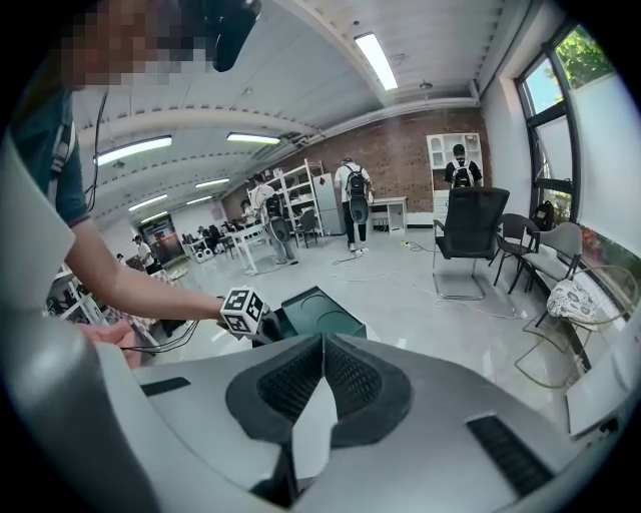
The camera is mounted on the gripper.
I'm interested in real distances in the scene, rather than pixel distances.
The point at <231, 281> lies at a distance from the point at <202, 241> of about 4.03 m.
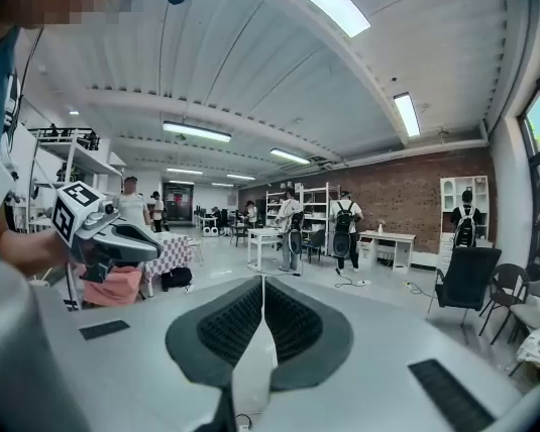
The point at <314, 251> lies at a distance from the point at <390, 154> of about 3.54 m.
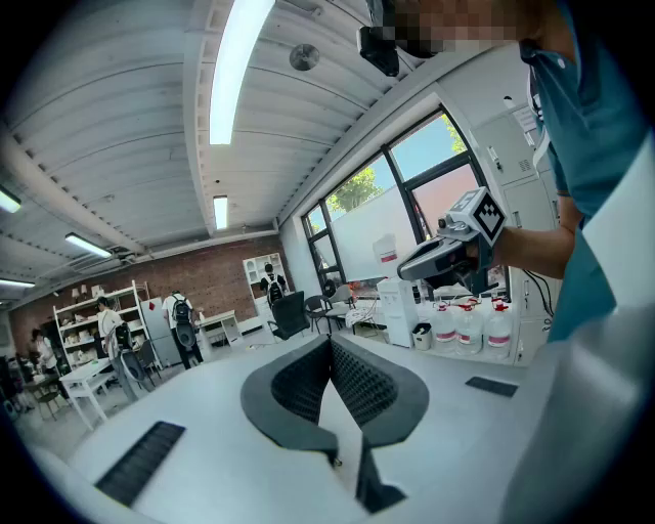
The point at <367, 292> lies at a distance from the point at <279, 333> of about 1.92 m.
